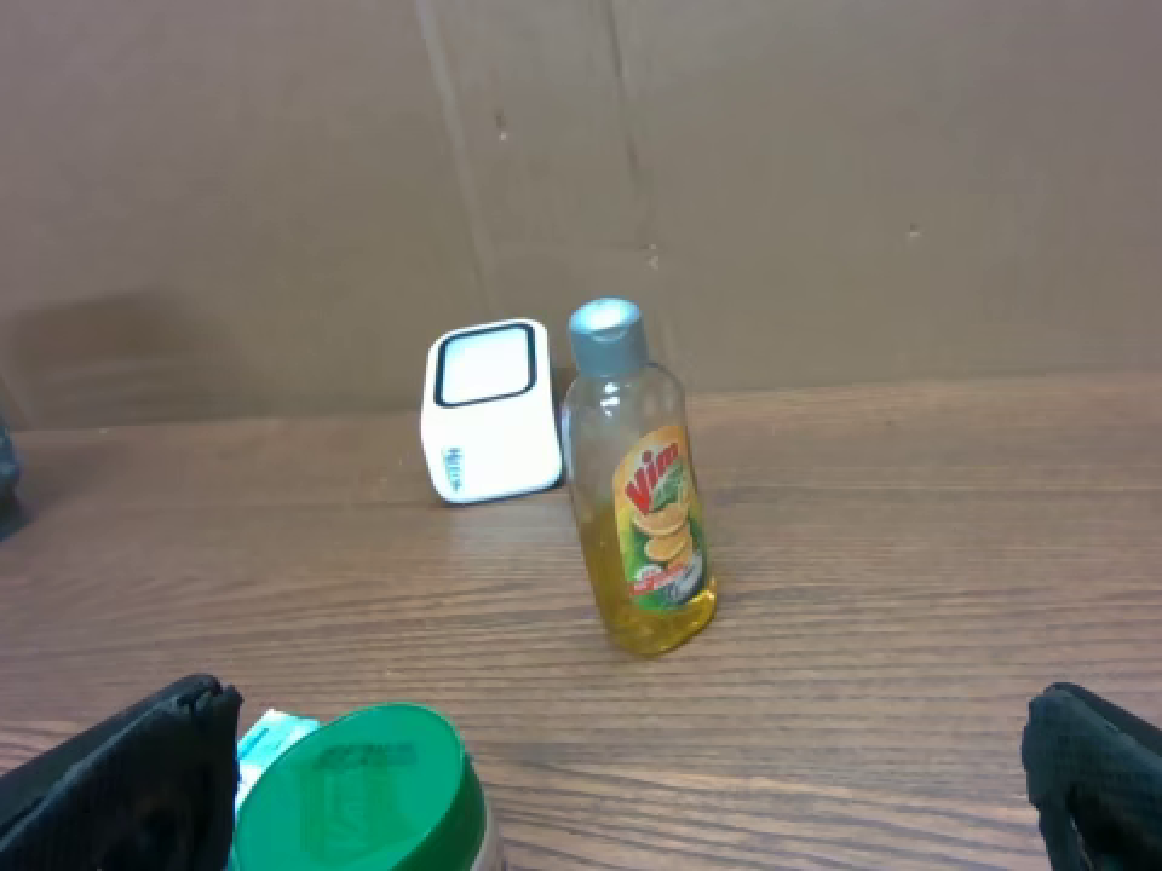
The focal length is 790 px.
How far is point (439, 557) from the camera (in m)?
0.48
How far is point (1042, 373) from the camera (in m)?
0.57
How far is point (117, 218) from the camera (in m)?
0.71
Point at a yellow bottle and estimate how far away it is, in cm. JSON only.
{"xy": [623, 410], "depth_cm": 33.0}
